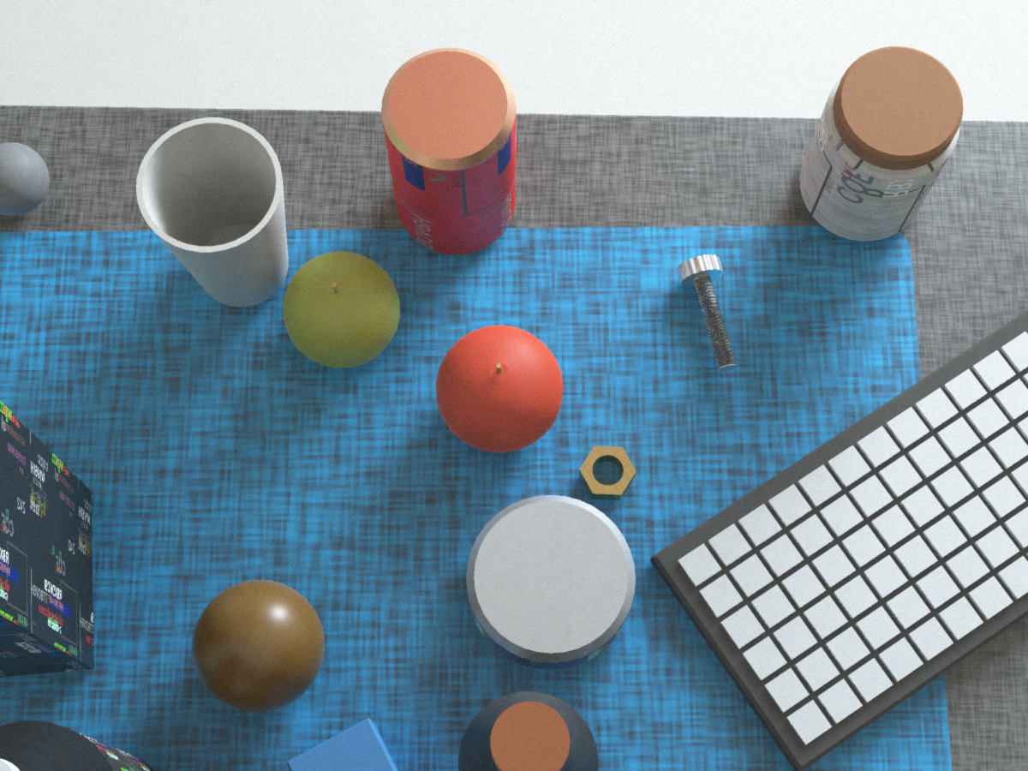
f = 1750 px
Input: Camera distance of the cup at (218, 205)? Roughly is fine.
Output: 936 millimeters
Input: i need the depth for the bolt at (702, 280)
Roughly is fine.
Output: 937 millimeters
Input: Which is the closer of the two, the spot at (825, 248) or the spot at (363, 98)?
Output: The spot at (825, 248)
Input: Estimate depth: the spot at (319, 358). Roughly is fine.
Output: 907 millimeters
Input: Which lies at the greater depth: the spot at (255, 283) or the spot at (940, 56)?
Output: The spot at (940, 56)
